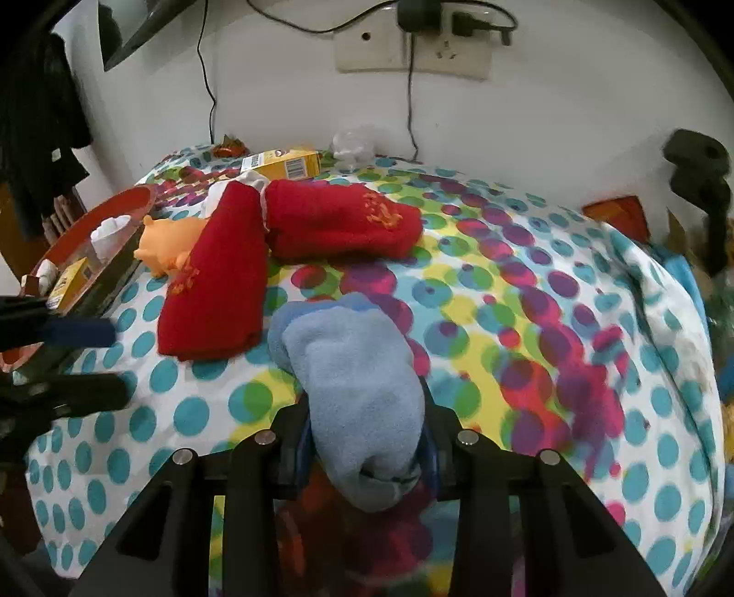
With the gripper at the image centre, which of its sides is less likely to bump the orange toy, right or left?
Right.
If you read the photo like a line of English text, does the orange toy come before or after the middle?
Before.
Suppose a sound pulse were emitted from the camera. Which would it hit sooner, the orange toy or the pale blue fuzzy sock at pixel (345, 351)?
The pale blue fuzzy sock.
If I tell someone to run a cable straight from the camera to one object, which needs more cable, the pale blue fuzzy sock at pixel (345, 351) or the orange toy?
The orange toy.
